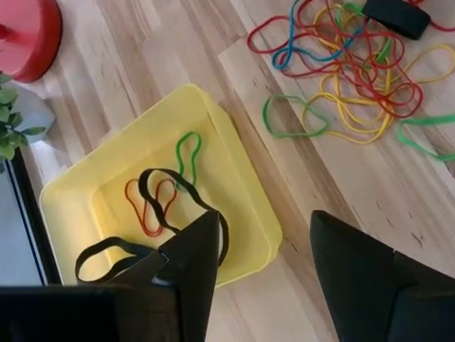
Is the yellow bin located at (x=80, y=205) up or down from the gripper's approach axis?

down

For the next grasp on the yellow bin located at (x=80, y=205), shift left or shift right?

left

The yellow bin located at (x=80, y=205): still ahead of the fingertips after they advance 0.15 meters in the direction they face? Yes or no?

yes

